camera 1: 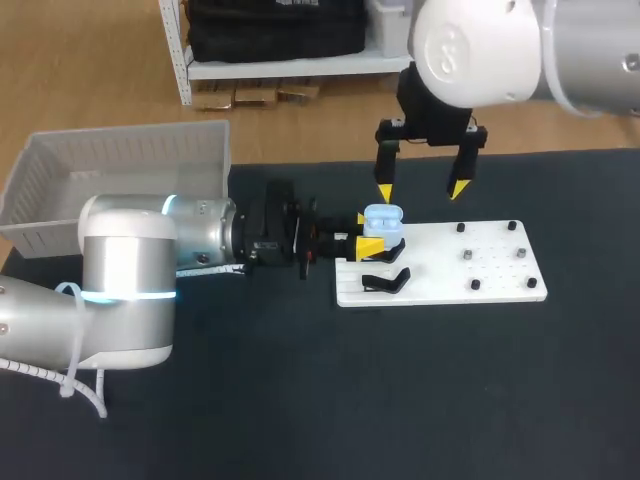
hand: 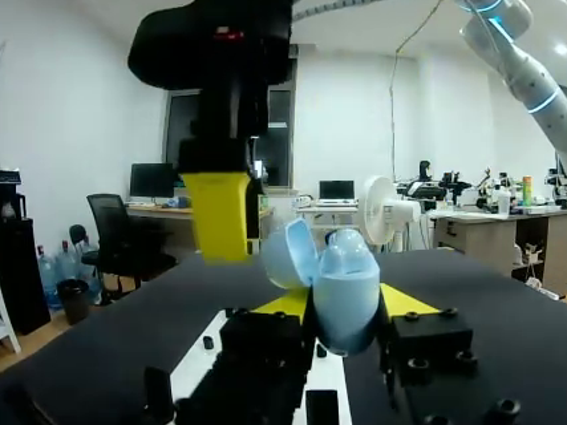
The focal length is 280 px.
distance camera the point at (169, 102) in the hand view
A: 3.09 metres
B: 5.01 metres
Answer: A
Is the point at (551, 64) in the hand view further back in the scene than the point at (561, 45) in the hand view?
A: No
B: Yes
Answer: B
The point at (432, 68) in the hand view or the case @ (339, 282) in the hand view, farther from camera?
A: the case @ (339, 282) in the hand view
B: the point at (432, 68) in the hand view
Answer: B
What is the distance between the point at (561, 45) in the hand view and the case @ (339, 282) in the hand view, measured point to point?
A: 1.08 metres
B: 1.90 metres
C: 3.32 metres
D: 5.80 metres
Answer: C
